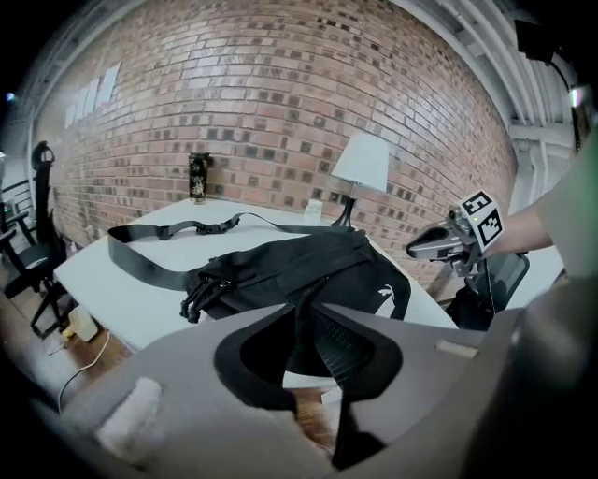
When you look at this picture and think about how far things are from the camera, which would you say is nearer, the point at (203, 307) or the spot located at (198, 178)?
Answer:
the point at (203, 307)
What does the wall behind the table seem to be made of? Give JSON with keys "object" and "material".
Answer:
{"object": "wall", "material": "brick"}
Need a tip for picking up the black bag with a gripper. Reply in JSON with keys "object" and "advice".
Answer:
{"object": "black bag", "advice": "Pinch a fold of the fabric or the strap firmly, lift slowly, and keep the loose strap from snagging."}
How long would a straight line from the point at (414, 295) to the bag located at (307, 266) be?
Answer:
11.1 inches
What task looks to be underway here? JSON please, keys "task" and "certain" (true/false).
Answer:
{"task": "handling a black strapped bag on a white table with grippers, perhaps to open or pack it", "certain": false}
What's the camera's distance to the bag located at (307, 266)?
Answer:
8.0 inches
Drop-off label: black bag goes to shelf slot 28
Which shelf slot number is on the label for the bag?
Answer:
The label says the bag goes to shelf slot 28.
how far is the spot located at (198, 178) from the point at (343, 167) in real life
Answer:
21.9 inches
